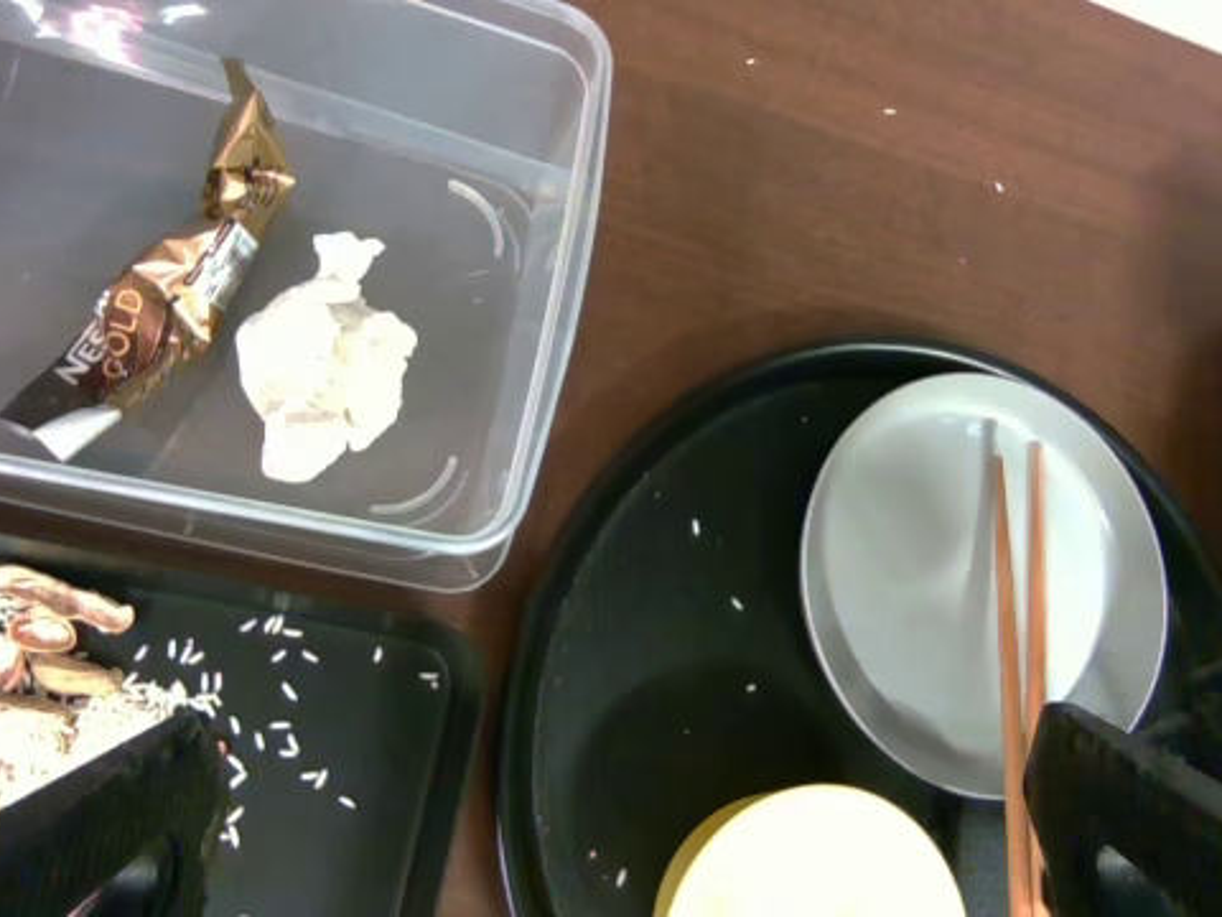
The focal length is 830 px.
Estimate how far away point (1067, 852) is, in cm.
8.8
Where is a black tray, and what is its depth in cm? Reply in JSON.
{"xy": [673, 714], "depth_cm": 33.9}
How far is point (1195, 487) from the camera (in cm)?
43.9
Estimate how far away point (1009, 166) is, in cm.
45.2
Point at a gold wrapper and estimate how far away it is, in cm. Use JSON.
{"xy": [159, 309], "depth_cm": 29.3}
